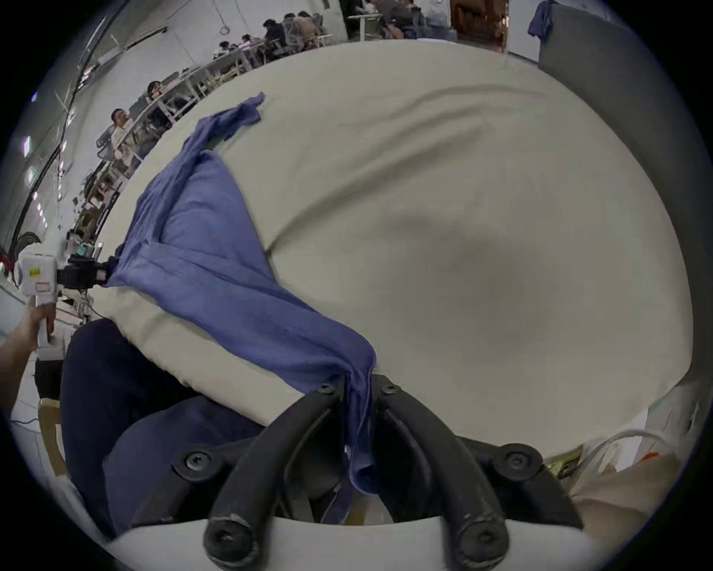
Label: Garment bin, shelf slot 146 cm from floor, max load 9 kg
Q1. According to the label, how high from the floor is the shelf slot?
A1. 146 cm

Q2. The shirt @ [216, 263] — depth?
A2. 5.5 in, roughly.

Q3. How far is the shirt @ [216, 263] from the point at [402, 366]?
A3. My estimate is 6.1 in.

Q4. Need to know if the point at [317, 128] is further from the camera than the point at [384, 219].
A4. Yes.

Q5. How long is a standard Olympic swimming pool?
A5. A standard Olympic swimming pool is 50 metres long.

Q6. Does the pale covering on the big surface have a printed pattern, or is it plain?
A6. It is plain, with only some creases and wrinkles showing.

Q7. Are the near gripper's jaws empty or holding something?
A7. Holding something

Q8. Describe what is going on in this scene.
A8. A gripper with dark fingers is holding one part of a piece of blue fabric over a pale, cloth-covered surface, while a second handheld device at the left holds another part. In the background, people are sitting along tables in a large room with white walls.

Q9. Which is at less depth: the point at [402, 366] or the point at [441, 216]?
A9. The nearer one is the point at [402, 366].

